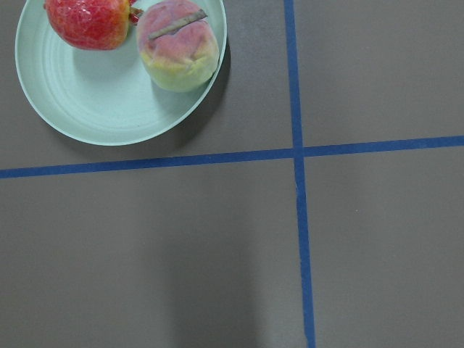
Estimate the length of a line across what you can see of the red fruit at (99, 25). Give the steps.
Actual size ≈ 7.2 cm
Edges: (51, 25), (128, 25)
Size in the image = 128 - 51 = 77 px
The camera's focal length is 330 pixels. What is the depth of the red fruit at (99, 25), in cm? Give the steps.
Depth = focal length × actual size / size in the image = 330 × 7.2 / 77 = 30.9 cm
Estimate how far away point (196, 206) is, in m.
0.35
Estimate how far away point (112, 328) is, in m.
0.35
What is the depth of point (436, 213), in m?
0.33
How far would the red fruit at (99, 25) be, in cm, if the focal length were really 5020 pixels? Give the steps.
Depth = focal length × actual size / size in the image = 5020 × 7.2 / 77 = 469.4 cm
